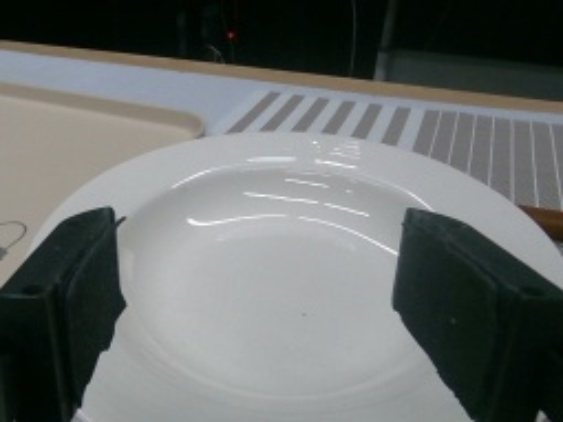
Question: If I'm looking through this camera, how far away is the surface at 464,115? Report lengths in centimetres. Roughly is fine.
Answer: 40 cm

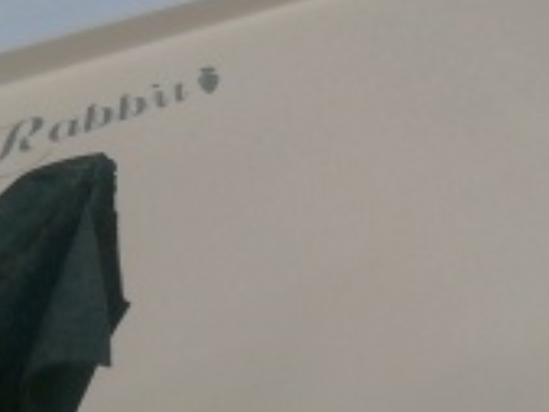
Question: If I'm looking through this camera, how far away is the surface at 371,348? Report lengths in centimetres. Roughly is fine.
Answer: 18 cm

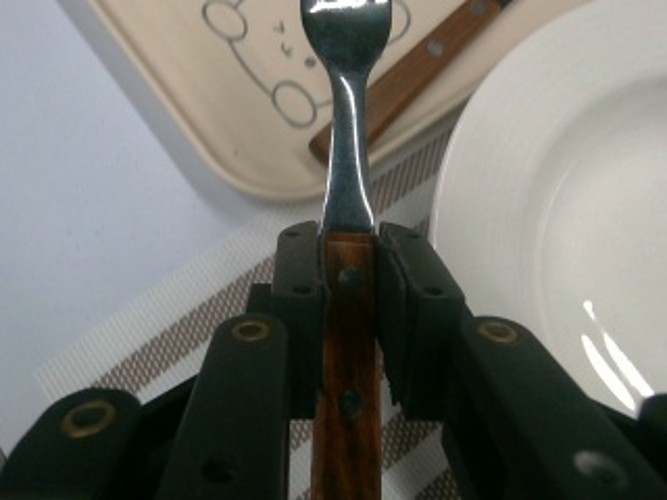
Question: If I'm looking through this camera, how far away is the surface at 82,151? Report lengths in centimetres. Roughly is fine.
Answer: 16 cm

